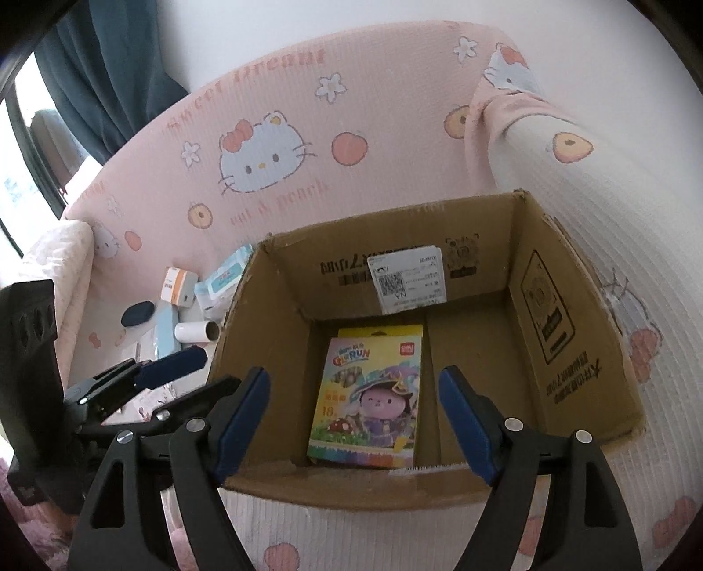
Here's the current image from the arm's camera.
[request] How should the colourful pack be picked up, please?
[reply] Gently, by its side edges.
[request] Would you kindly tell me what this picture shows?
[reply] It shows a gripper's view of an open cardboard box with a colourful pack inside, resting on a patterned cover.
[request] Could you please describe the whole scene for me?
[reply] An open brown cardboard box sits on a pink and white cover printed with Hello Kitty faces and fruit, and a colourful pack with a cartoon character lies inside it. Several small items, including an orange and white box, are to the left, near a dark curtain. Dark gripper fingers with blue pads reach in from the edges of the view.
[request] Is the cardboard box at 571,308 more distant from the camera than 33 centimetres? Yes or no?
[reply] No
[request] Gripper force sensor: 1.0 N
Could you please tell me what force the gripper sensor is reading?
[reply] The gripper force sensor reads 1.0 N.
